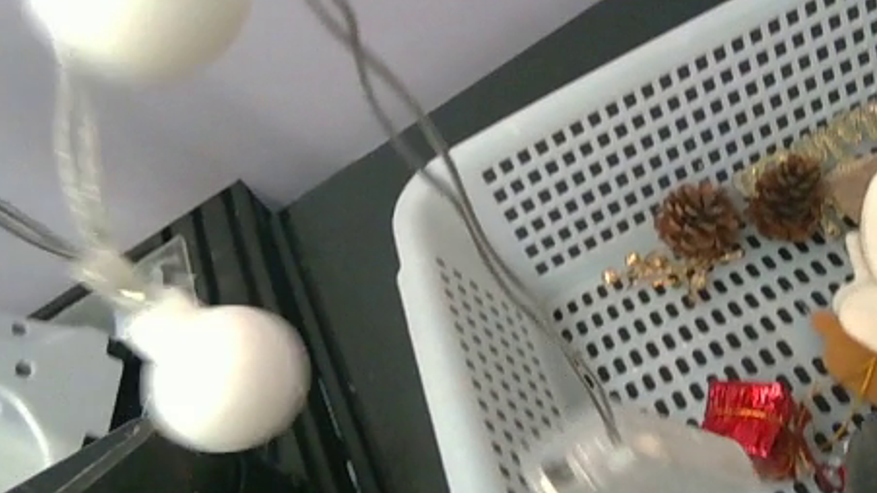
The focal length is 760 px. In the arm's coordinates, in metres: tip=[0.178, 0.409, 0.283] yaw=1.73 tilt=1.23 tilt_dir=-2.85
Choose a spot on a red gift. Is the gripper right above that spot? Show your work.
Red gift: at (747, 418)
Going straight down, the gripper lands: below the picture
Error right in the picture: about 0.020 m
Error up in the picture: about 0.110 m
Picture right, in the arm's axes = (cos(yaw), sin(yaw)) = (cos(1.73), sin(1.73)) = (-0.159, 0.987)
Picture up, in the arm's axes = (-sin(yaw), cos(yaw)) = (-0.987, -0.159)
Move = error right * picture right + error up * picture up = 0.020 * (-0.159, 0.987) + 0.110 * (-0.987, -0.159) = (-0.112, 0.002) m
New position = tip + move = (0.178, 0.409) + (-0.112, 0.002) = (0.066, 0.411) m
Length of the move = sqrt((-0.112)^2 + 0.002^2) = 0.112 m
Lined up (within 0.02 m)? 0.112 >= 0.02, so no
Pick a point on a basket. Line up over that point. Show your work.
Basket: at (449, 307)
Going straight down, the gripper lands: below the picture
Error right in the picture: about -0.101 m
Error up in the picture: about 0.162 m
Picture right, in the arm's axes = (cos(yaw), sin(yaw)) = (cos(1.73), sin(1.73)) = (-0.159, 0.987)
Picture up, in the arm's axes = (-sin(yaw), cos(yaw)) = (-0.987, -0.159)
Move = error right * picture right + error up * picture up = -0.101 * (-0.159, 0.987) + 0.162 * (-0.987, -0.159) = (-0.144, -0.125) m
New position = tip + move = (0.178, 0.409) + (-0.144, -0.125) = (0.034, 0.284) m
Length of the move = sqrt((-0.144)^2 + (-0.125)^2) = 0.191 m
Lined up before the move (within 0.02 m)? 0.191 >= 0.02, so no
